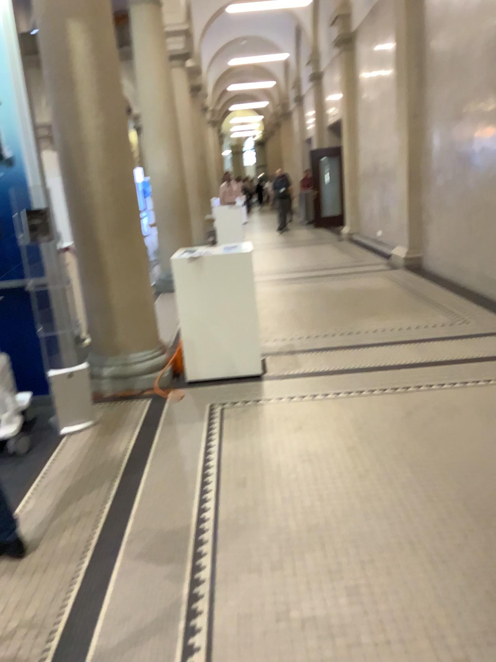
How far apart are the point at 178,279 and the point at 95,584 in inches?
92.2

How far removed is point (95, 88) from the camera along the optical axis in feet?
12.3

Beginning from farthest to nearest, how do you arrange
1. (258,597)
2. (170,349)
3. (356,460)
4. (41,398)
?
(170,349)
(41,398)
(356,460)
(258,597)

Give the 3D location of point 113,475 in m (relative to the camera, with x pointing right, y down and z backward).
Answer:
(-0.74, 0.80, -2.98)

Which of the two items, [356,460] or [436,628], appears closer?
[436,628]

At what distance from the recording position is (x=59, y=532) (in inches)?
99.0

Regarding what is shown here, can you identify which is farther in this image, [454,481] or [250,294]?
[250,294]

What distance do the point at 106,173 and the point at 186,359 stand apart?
1.48 metres

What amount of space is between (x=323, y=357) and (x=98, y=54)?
281cm

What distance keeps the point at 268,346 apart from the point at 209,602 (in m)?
2.99

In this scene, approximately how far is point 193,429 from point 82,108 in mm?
2293

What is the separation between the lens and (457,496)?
2.52 m

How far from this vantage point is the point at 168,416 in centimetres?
370

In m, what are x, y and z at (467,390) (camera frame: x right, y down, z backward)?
(1.49, 0.42, -3.71)

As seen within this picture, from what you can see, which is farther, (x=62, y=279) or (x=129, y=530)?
(x=62, y=279)

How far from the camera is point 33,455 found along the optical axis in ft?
10.7

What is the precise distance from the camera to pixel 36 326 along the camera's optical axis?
3.73m

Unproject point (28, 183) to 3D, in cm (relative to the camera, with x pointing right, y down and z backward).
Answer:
(-150, -98, -370)

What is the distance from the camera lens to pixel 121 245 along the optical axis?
4031mm

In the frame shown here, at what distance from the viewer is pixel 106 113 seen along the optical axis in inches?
150

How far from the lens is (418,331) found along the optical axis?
488cm

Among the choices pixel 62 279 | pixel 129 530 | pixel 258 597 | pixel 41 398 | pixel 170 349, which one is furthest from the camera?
pixel 170 349

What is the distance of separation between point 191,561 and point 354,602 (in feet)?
2.22
